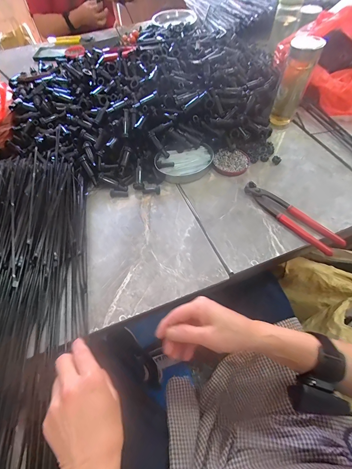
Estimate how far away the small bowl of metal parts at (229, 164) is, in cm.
54.2
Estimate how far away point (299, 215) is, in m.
0.45
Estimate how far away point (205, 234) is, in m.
0.47
